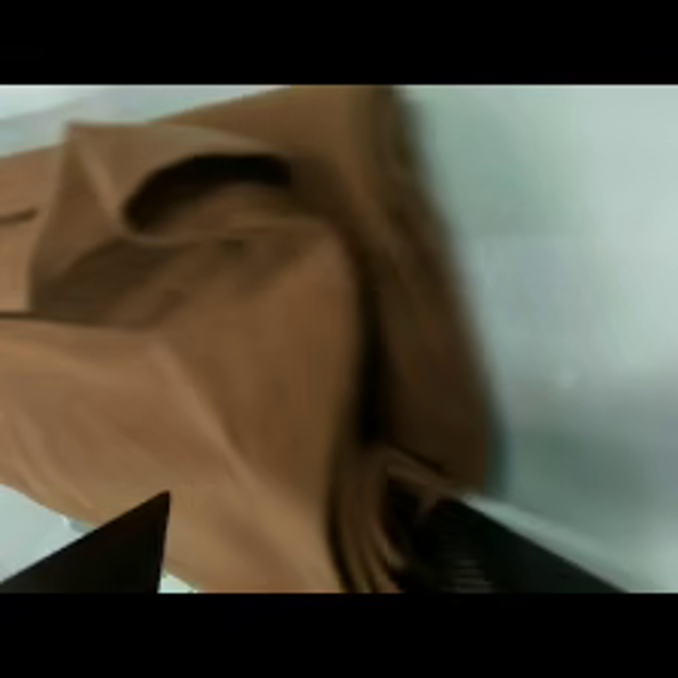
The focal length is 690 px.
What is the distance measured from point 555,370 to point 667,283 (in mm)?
30

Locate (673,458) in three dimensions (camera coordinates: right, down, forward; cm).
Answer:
(7.4, 1.6, 13.7)

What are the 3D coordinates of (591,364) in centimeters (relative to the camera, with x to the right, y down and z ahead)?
(5.9, -0.2, 13.8)

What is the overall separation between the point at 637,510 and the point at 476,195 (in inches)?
2.95

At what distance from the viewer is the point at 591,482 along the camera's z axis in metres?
0.15

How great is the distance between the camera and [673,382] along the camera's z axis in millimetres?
129

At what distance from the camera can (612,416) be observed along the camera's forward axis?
0.461ft

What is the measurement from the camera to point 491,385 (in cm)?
15.6

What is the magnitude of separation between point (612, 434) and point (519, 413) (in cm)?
2.0

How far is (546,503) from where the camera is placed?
0.533 feet

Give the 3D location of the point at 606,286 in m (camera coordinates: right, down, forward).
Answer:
(0.057, -0.017, 0.127)

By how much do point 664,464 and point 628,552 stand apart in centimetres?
2.7

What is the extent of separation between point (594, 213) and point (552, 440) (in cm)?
5.3

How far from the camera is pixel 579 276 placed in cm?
13.0

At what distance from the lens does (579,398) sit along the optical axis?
0.14m

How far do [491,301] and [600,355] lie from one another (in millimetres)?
24

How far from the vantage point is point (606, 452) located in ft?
0.48

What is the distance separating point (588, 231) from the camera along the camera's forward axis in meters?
0.12
